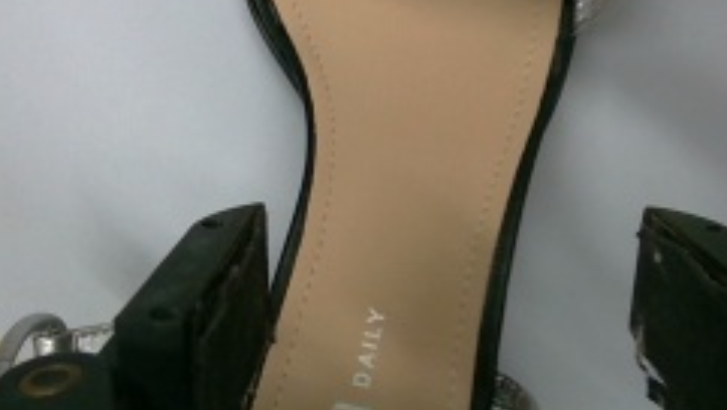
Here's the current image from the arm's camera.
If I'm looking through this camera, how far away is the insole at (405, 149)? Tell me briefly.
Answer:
Close to 15 cm.
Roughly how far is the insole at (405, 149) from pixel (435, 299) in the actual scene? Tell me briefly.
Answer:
3 cm
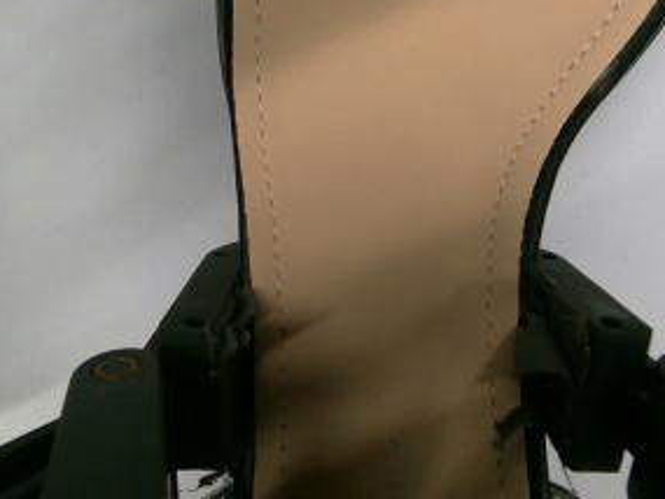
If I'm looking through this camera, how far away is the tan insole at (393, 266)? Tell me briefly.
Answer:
Close to 8 cm.
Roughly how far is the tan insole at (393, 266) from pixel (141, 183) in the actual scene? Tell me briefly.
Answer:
8 cm
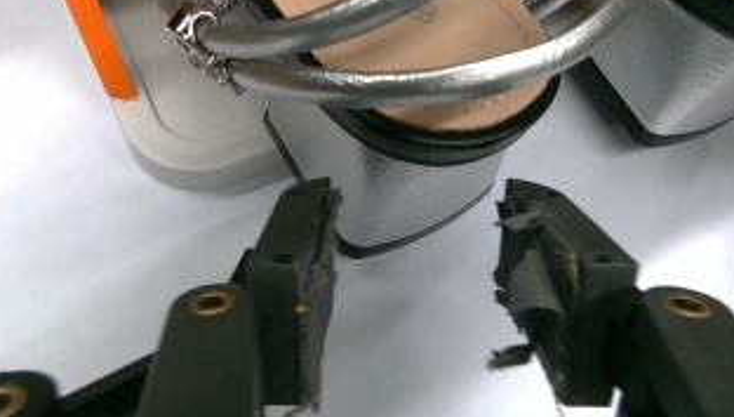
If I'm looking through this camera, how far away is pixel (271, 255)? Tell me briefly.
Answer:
Close to 7 cm.
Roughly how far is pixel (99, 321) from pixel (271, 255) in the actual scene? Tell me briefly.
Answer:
8 cm
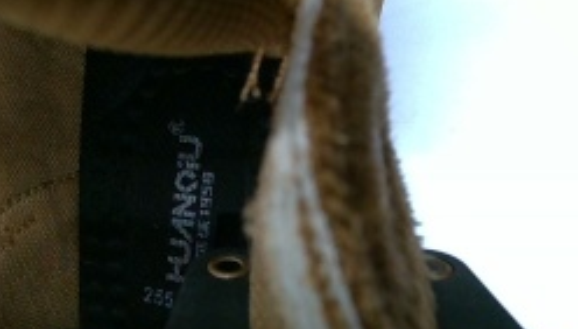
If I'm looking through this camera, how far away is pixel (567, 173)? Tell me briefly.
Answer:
Close to 36 cm.
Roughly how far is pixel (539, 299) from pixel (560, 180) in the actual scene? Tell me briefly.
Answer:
9 cm
